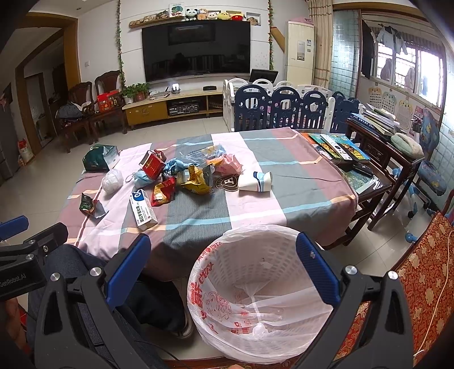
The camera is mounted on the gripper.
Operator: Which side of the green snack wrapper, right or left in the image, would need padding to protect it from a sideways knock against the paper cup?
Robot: right
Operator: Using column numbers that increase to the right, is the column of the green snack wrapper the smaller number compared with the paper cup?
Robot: yes
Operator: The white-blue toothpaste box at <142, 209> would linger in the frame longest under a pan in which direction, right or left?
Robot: left
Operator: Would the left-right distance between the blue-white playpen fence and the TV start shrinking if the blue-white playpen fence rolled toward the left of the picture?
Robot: yes
